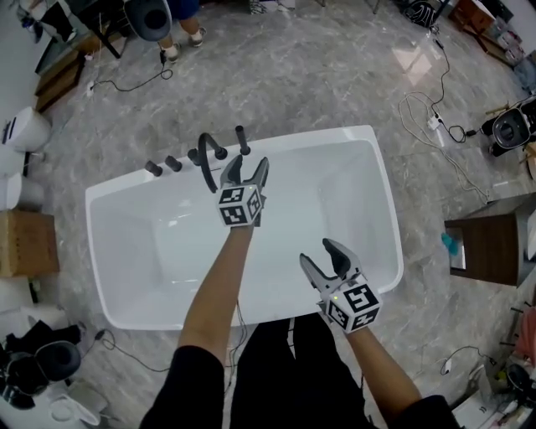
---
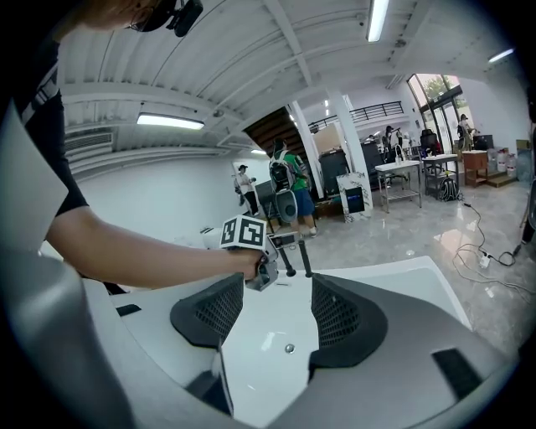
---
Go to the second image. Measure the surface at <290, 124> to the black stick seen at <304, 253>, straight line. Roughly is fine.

about 3.6 metres

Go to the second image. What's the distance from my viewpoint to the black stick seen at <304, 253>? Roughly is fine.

about 0.6 metres

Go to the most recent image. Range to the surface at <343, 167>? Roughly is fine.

about 2.4 metres

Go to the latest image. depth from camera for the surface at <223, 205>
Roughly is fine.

about 3.8 metres

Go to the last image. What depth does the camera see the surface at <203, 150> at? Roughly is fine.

about 2.9 metres

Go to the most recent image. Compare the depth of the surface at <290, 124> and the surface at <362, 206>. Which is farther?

the surface at <290, 124>

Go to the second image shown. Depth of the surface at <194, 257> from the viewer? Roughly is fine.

about 0.2 metres

